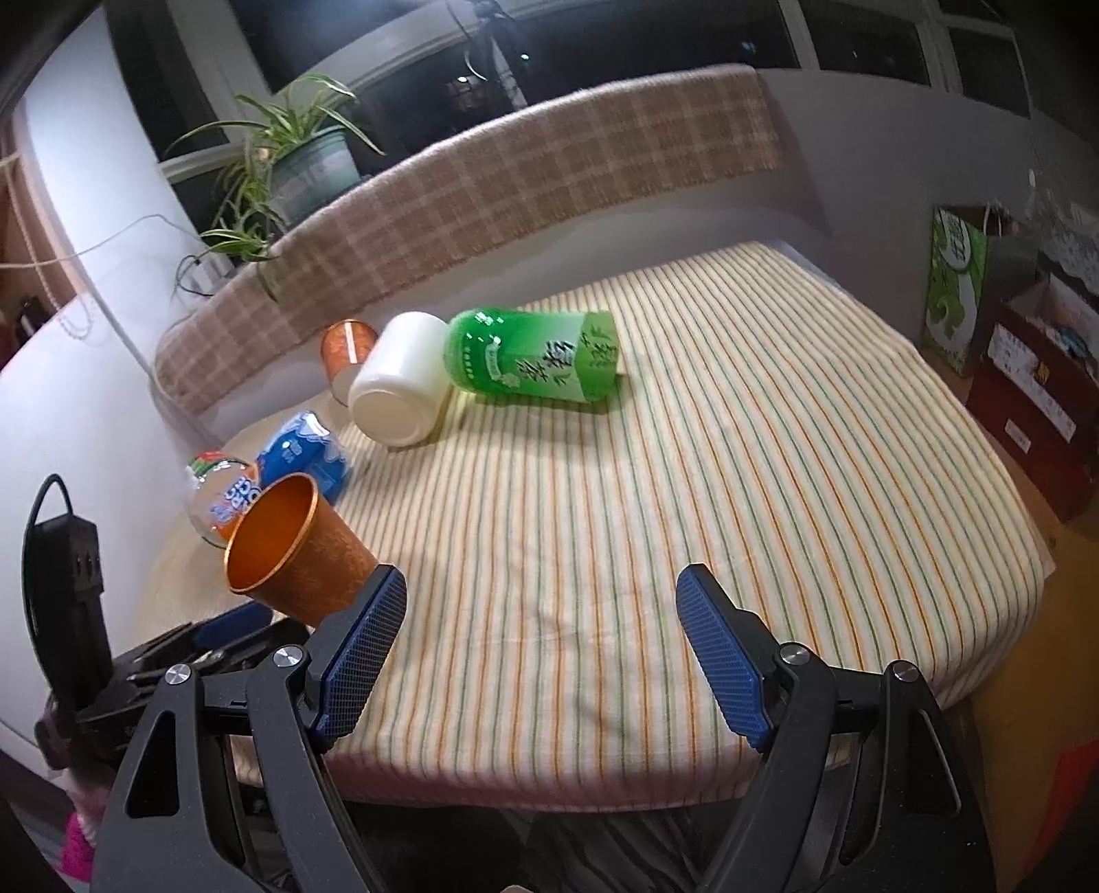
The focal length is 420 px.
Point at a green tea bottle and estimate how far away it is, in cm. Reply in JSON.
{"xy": [498, 352], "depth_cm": 27.1}
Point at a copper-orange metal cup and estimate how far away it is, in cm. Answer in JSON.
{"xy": [292, 556], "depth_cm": 15.6}
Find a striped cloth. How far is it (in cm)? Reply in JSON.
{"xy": [773, 438], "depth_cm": 20.7}
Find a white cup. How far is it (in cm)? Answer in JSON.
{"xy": [398, 392], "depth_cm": 28.0}
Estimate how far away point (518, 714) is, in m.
0.159
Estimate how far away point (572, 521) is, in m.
0.221
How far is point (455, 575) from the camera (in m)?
0.224
